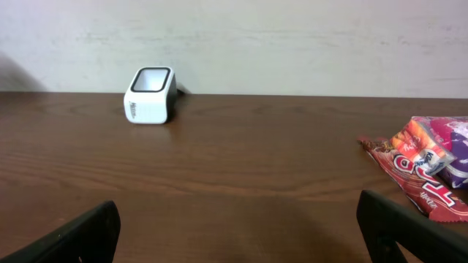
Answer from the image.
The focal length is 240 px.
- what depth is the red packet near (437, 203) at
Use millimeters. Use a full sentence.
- In this image, the depth of the red packet near (437, 203) is roughly 277 millimeters.
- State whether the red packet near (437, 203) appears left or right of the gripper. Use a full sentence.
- Aligning the TCP with the red packet near (437, 203) requires a shift to the right.
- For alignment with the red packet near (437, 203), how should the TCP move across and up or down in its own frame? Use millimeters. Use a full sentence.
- The alignment correction needed for the red packet near (437, 203) in the end effector's frame is 241 millimeters to the right and 122 millimeters down.
